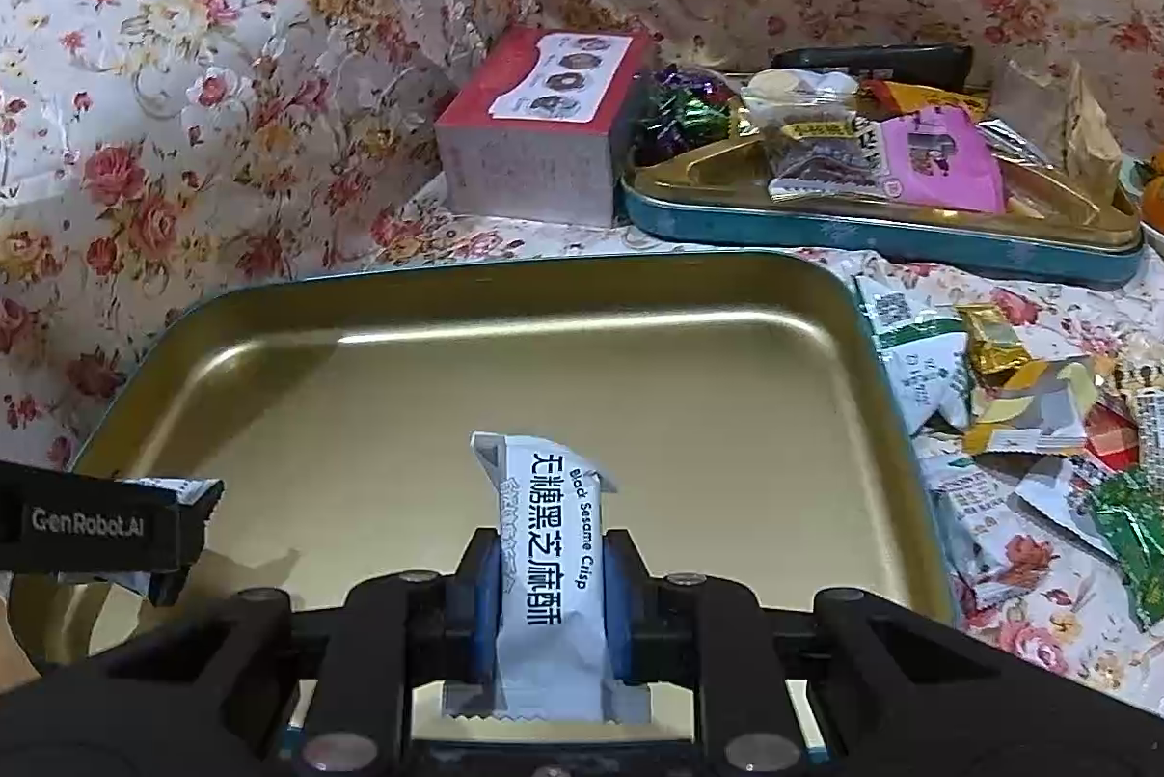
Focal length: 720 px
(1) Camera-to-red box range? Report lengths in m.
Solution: about 0.373 m
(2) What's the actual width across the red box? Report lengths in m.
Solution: about 0.107 m
